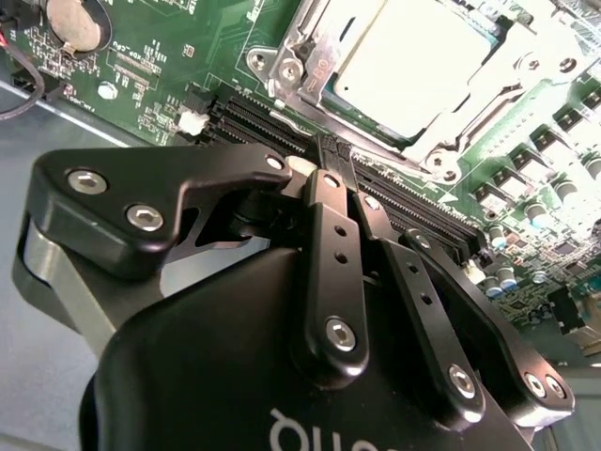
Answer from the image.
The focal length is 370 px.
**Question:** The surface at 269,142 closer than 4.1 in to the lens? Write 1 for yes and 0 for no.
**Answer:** 0

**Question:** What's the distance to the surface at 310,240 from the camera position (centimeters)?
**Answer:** 9.4 cm

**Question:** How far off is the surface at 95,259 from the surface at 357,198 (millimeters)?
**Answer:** 85 mm

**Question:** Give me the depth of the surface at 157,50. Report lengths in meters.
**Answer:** 0.148 m

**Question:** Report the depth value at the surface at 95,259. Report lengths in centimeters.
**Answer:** 7.2 cm

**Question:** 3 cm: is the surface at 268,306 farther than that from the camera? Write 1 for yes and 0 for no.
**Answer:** 1

